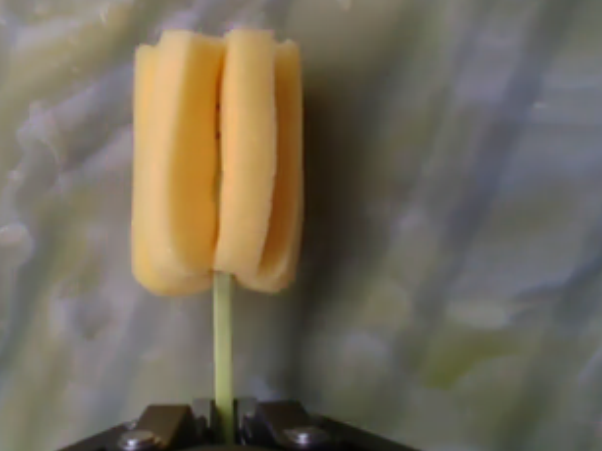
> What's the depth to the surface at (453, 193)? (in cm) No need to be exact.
The camera is 23 cm from the surface at (453, 193).
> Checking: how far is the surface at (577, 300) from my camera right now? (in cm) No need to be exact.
Its depth is about 23 cm.
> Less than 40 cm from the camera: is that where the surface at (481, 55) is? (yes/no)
yes
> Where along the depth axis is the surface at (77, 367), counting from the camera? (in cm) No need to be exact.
About 23 cm.
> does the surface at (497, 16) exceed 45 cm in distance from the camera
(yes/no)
no
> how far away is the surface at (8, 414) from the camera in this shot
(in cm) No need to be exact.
23 cm from the camera.
